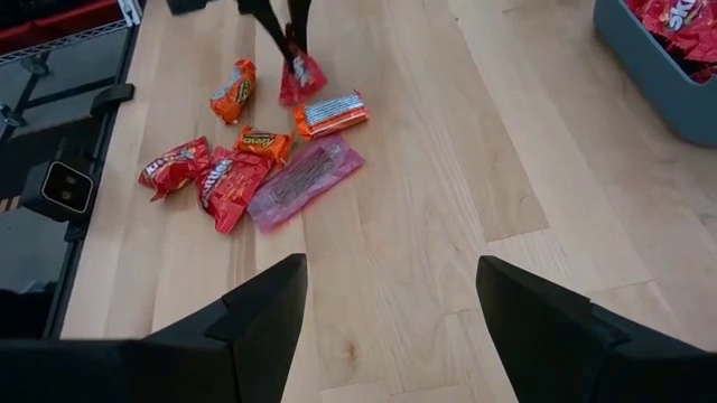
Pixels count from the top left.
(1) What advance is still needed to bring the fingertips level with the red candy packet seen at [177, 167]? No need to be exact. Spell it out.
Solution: Twenty-four centimetres.
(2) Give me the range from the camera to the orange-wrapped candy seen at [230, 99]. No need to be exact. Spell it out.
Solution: Thirty-eight centimetres.
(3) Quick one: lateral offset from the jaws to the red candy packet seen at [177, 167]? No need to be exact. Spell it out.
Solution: Nineteen centimetres to the left.
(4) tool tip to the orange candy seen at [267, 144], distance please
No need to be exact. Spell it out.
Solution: Twenty-six centimetres.
